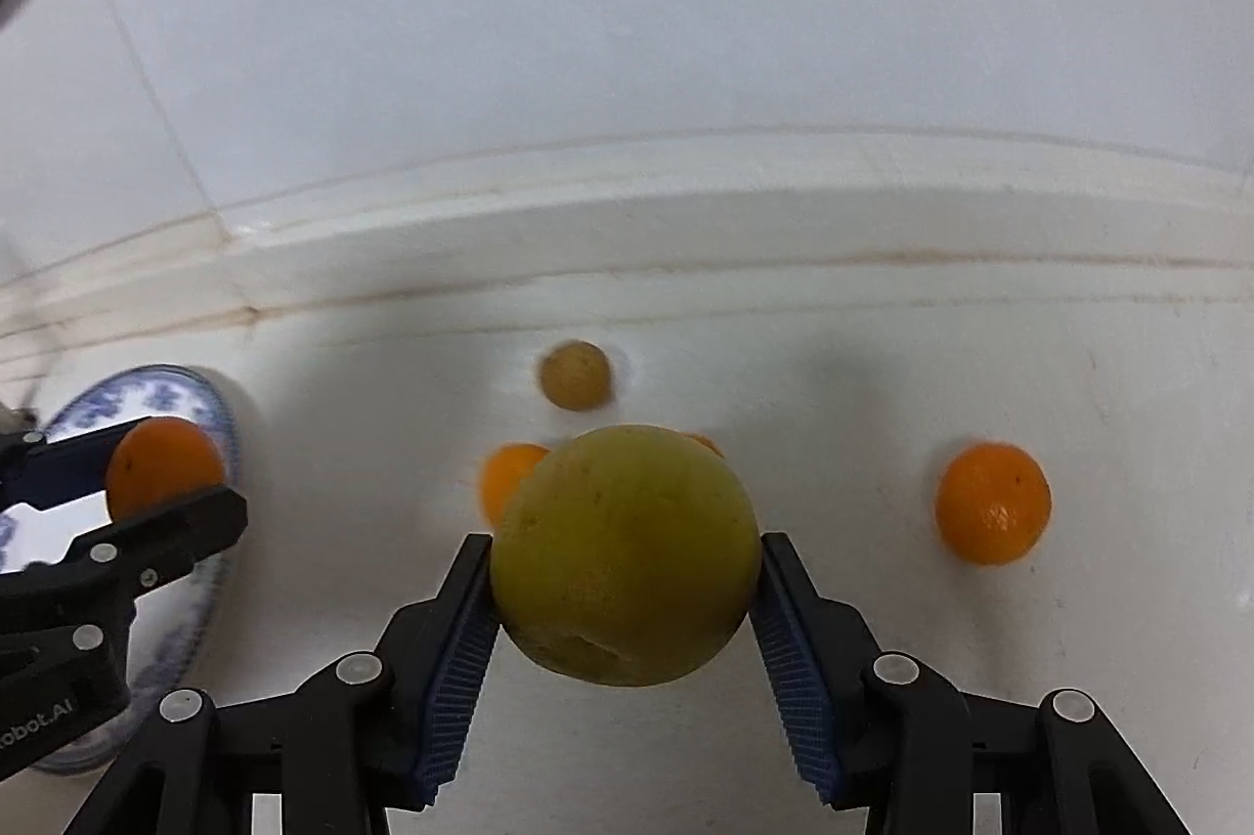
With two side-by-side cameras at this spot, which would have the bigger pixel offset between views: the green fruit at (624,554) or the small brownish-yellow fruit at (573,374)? the green fruit
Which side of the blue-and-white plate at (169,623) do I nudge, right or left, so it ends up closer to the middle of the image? left
